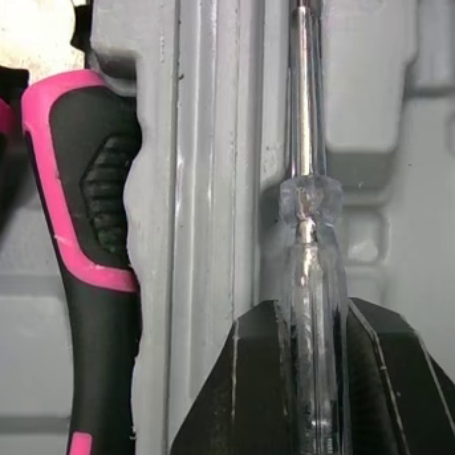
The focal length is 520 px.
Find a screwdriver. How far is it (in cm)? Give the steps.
Pixel: (312, 301)
Endpoints: (281, 282), (345, 278)
Span in the image = √((345 − 281)² + (282 − 278)²) = 64 px
Actual span ≈ 1.2 cm
Distance = focal length × actual span ÷ span in the image = 520 × 1.2 ÷ 64 = 9.8 cm
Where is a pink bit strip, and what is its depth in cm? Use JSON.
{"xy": [39, 100], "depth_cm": 10.3}
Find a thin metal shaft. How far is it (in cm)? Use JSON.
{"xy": [307, 76], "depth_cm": 10.7}
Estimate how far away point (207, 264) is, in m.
0.105
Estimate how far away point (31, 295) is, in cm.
11.5
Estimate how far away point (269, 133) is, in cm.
10.8
